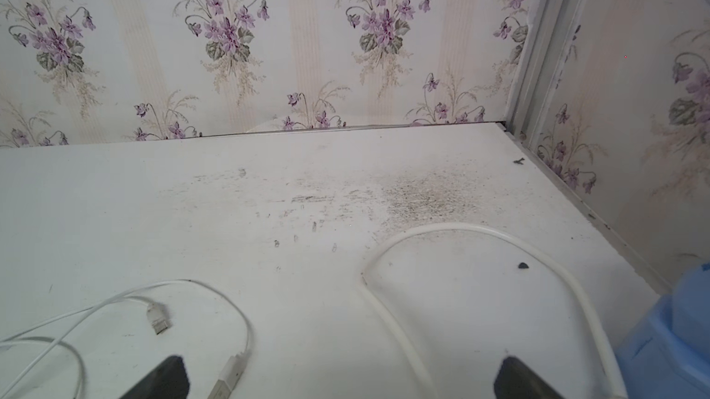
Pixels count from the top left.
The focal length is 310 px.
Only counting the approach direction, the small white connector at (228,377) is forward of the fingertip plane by 6.6 cm.
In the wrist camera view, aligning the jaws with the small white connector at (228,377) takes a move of 6.6 cm to the left and 9.4 cm down.
